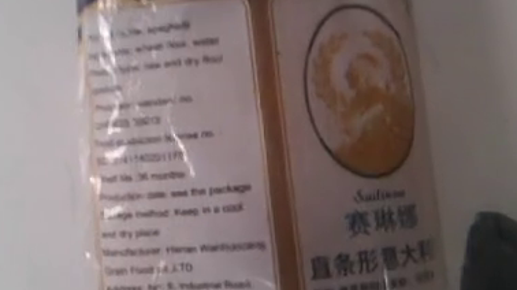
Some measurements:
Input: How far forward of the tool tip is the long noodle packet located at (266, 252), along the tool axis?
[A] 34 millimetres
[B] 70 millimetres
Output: A
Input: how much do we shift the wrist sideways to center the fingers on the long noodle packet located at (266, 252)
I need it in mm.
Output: Right by 14 millimetres
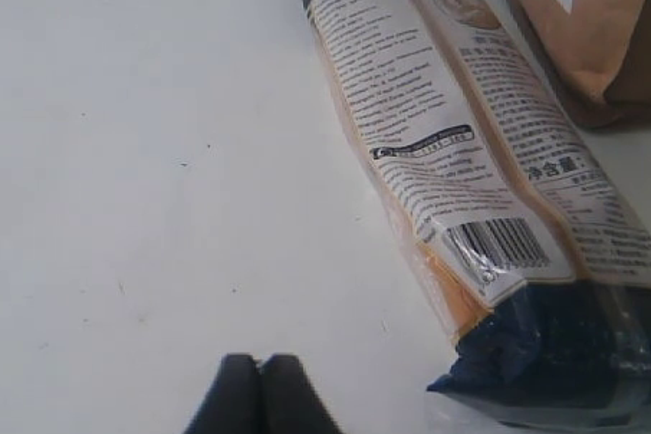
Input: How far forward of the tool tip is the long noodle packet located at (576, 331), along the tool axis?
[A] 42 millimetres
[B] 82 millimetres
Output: B
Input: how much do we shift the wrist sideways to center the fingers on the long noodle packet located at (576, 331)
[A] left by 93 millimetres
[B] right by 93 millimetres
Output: B
